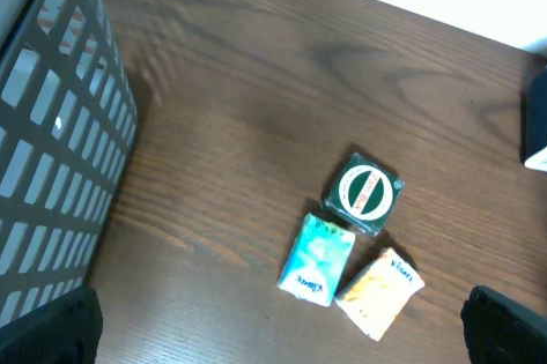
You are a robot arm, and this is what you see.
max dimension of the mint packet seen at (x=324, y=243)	0.076 m.
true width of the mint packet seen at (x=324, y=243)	0.050 m.
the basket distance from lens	0.165 m.
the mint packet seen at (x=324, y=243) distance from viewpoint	0.355 m.
